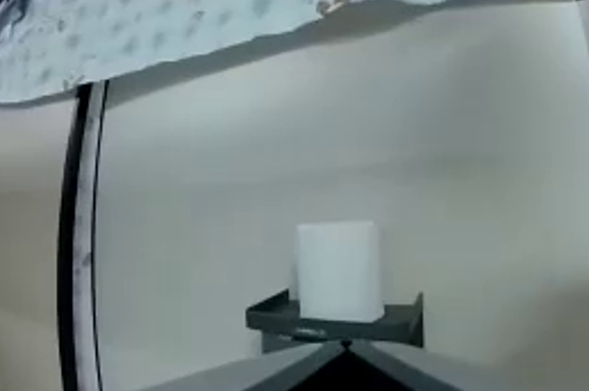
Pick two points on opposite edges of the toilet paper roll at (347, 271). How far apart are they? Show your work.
True span ~ 8.7 cm
Edge pixels: (296, 275), (380, 270)
Span in pixels = sqrt((380 - 296)**2 + (275 - 270)**2) = 84 px
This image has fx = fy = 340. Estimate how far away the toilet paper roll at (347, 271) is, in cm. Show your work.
Distance = focal length * true span / span in pixels = 340 * 8.7 / 84 = 35.2 cm
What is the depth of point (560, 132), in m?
0.350
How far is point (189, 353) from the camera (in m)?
0.502
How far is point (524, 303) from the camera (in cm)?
34.3
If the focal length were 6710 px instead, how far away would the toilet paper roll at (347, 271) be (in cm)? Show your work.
Distance = focal length * true span / span in pixels = 6710 * 8.7 / 84 = 695.0 cm
